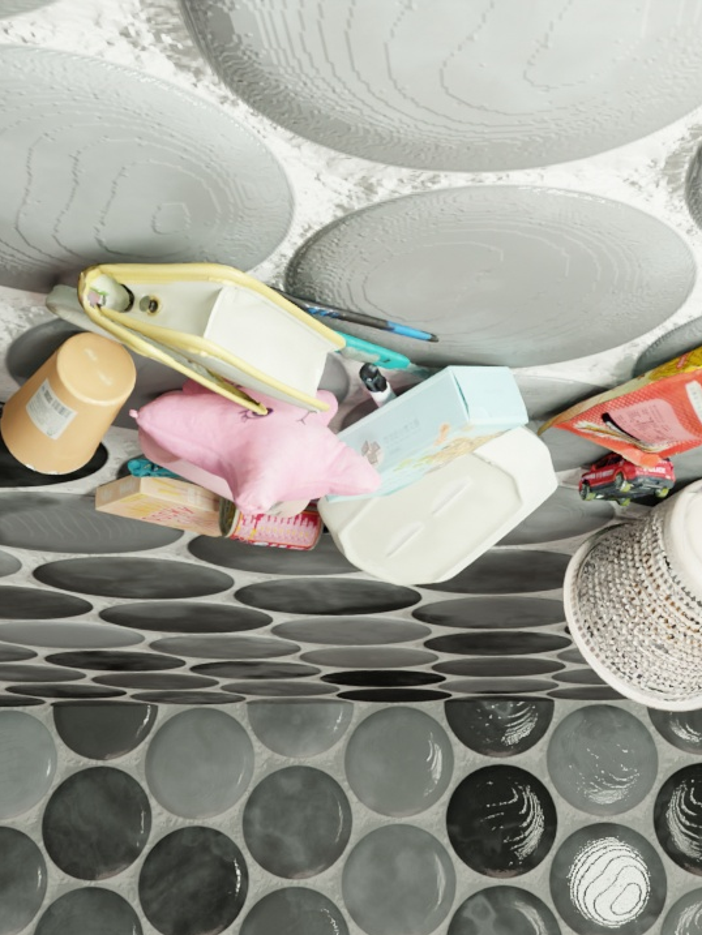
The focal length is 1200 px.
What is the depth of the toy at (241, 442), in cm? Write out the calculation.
Endpoints: (144, 456), (377, 472)
Real span ≈ 17.4 cm
Apparent span = √((377 - 144)² + (472 - 456)²) = 234 px
Depth = focal length · real span / apparent span = 1200 · 17.4 / 234 = 89.2 cm
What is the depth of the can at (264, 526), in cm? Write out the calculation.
Endpoints: (218, 522), (323, 528)
Real span ≈ 10.7 cm
Apparent span = √((323 - 218)² + (528 - 522)²) = 105 px
Depth = focal length · real span / apparent span = 1200 · 10.7 / 105 = 122.3 cm
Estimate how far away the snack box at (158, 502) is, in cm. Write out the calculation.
Endpoints: (95, 489), (220, 516)
Real span ≈ 13.5 cm
Apparent span = √((220 - 95)² + (516 - 489)²) = 128 px
Depth = focal length · real span / apparent span = 1200 · 13.5 / 128 = 126.6 cm
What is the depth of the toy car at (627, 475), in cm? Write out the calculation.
Endpoints: (581, 474), (674, 486)
Real span ≈ 9.0 cm
Apparent span = √((674 - 581)² + (486 - 474)²) = 94 px
Depth = focal length · real span / apparent span = 1200 · 9.0 / 94 = 114.9 cm
